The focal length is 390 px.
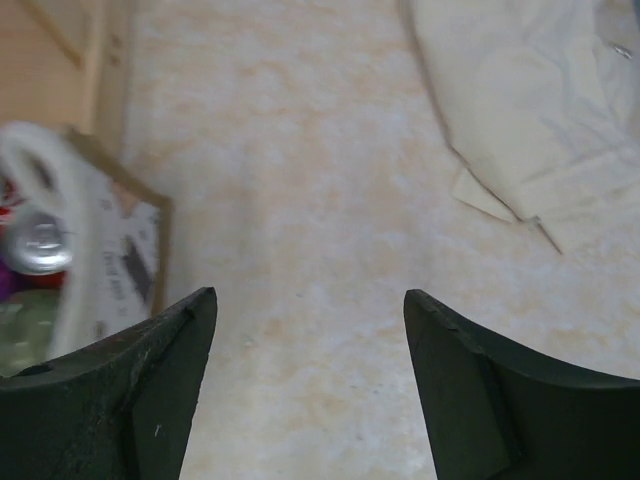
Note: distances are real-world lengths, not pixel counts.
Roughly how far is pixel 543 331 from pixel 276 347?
0.815 feet

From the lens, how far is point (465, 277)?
0.372m

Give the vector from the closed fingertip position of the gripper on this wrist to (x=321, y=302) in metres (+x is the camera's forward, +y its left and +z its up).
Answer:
(0.213, -0.005, -0.034)

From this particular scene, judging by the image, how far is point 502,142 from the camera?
364 millimetres

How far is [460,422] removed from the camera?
0.093 meters

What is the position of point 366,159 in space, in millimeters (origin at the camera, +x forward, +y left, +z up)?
(396, -47, 85)

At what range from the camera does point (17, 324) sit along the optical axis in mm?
234

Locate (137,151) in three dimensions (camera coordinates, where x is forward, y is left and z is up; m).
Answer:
(0.391, 0.183, 0.092)

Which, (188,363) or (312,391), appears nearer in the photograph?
(188,363)

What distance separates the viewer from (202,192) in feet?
1.256

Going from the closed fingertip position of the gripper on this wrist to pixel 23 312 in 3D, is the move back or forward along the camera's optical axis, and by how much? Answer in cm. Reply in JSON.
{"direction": "forward", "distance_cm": 8.9}

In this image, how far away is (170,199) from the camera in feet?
1.247

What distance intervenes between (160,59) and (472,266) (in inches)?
15.24

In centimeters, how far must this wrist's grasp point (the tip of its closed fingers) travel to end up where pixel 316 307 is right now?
21.5

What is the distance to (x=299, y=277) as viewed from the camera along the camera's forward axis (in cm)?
36.7

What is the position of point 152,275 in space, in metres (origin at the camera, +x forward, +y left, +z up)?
(0.335, 0.144, -0.028)

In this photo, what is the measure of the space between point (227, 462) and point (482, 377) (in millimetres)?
316

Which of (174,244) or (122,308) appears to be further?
(174,244)

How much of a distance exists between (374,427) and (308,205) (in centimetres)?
21.0

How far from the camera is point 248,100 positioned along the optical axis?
0.407 metres

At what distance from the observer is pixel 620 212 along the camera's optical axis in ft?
1.195

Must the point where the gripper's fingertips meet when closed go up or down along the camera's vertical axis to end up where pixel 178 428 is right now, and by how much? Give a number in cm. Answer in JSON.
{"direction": "down", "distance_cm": 3.3}

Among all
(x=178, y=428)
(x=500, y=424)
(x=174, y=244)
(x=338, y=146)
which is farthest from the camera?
(x=338, y=146)

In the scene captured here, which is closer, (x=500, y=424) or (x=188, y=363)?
(x=500, y=424)

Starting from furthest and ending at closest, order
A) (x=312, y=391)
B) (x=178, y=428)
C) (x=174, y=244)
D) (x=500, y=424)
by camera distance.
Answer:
(x=174, y=244) → (x=312, y=391) → (x=178, y=428) → (x=500, y=424)

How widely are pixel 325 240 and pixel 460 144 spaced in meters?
0.163

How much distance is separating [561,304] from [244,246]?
1.004 ft
